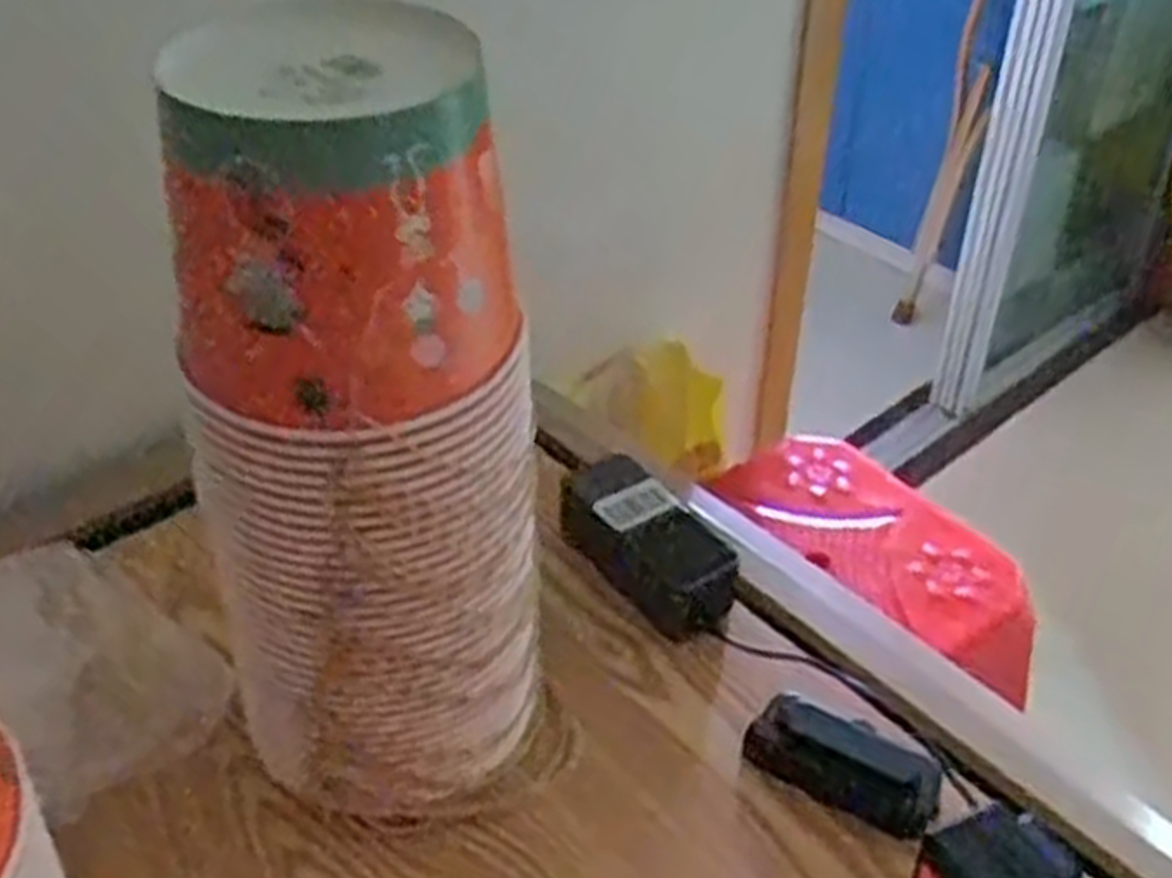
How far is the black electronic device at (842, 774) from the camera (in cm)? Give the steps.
Edges: (750, 721), (937, 815)
Actual span ≈ 11.6 cm
Span in pixels = sqrt((937 - 750)^2 + (815 - 721)^2) = 209 px
Focal length ≈ 1300 px
Depth = focal length * actual span / span in pixels = 1300 * 11.6 / 209 = 72.2 cm
